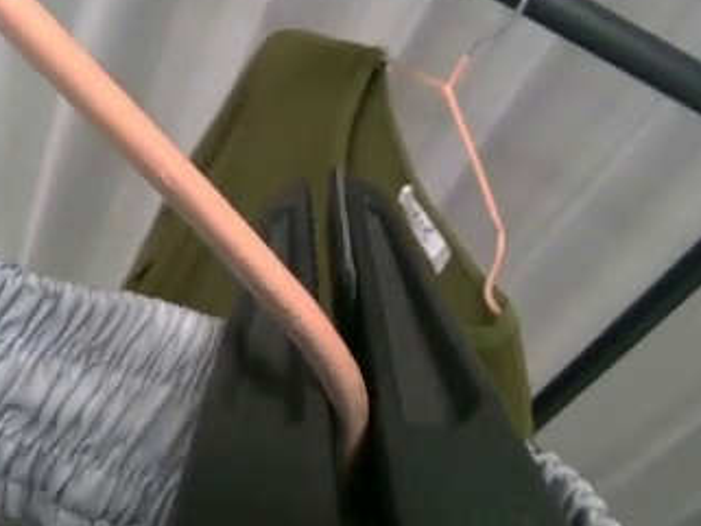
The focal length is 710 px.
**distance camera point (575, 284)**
1.24 metres.

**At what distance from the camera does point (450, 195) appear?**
1.16 metres.

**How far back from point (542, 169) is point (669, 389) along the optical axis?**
0.20 metres.

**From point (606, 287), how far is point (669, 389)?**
0.24 metres.

